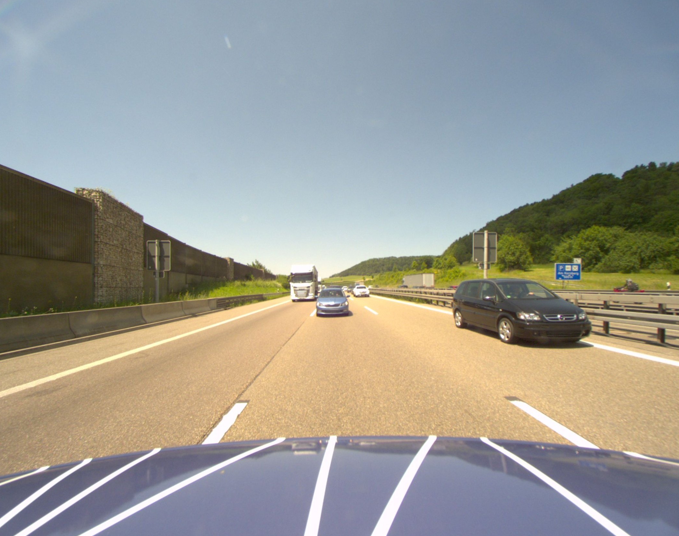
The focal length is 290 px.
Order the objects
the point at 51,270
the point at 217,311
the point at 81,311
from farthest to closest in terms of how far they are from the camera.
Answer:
the point at 217,311 > the point at 81,311 > the point at 51,270

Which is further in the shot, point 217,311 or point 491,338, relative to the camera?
point 217,311

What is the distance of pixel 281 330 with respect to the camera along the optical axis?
11021 mm

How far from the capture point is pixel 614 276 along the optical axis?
177 ft

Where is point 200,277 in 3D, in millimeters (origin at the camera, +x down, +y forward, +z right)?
(1144, 31303, -15036)

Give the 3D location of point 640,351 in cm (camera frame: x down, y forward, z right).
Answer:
(197, 686, 701)

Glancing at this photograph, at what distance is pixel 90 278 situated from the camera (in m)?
12.4

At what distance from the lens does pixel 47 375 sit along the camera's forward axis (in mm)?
5771

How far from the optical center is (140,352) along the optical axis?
783 centimetres

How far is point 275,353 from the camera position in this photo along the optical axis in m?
7.24

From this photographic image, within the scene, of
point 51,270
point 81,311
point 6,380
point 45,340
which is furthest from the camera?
point 81,311

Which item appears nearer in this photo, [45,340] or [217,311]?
[45,340]

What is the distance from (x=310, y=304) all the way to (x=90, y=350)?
18.2 metres

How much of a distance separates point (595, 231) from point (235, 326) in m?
84.9

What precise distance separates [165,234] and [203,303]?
7337mm

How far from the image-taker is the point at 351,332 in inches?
401

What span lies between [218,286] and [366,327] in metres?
26.8

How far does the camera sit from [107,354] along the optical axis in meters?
7.61

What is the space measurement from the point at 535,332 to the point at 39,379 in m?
10.5

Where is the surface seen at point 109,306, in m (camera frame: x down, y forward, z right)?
(1.72, 12.76, -10.24)

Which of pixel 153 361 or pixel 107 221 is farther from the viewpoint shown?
pixel 107 221

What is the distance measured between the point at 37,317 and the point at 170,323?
16.9 feet

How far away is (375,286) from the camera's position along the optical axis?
56898mm
